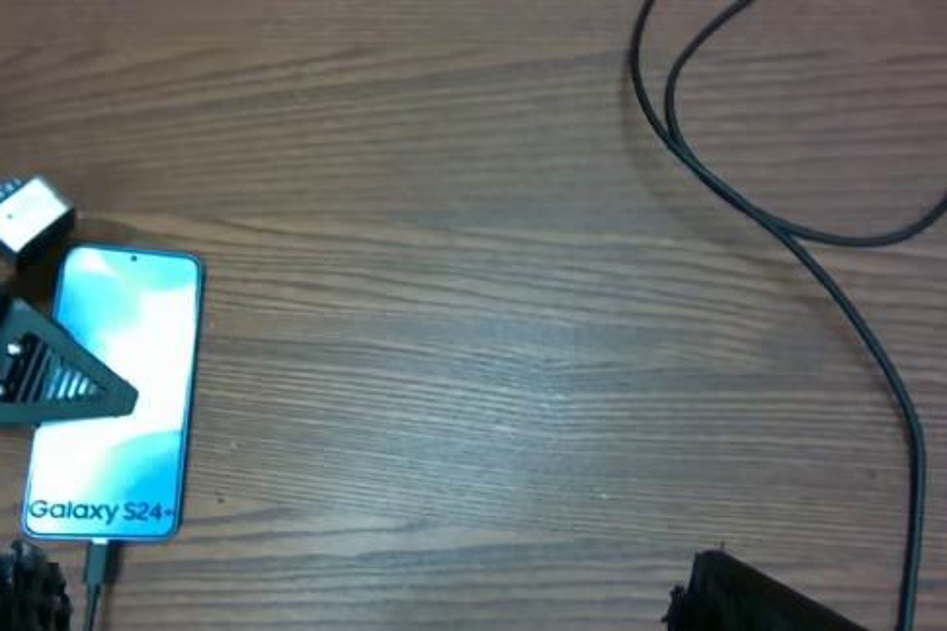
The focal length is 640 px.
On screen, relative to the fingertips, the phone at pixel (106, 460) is higher.
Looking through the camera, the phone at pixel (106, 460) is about 334 mm away.
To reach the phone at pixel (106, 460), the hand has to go left.
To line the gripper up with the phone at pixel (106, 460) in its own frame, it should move 147 mm to the left and 121 mm down.
